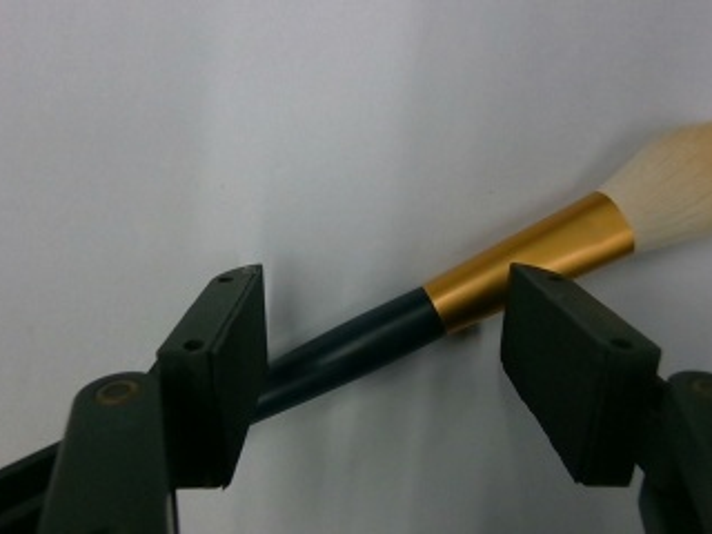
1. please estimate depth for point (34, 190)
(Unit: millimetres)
About 117 millimetres from the camera.
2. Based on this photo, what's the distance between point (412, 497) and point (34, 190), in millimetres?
Somewhere around 122 millimetres.
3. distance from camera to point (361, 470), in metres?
Its depth is about 0.122 metres.
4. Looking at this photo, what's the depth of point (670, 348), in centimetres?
I'd say 11.9 centimetres.
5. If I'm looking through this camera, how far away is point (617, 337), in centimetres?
About 7.0 centimetres.
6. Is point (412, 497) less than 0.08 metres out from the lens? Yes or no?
No
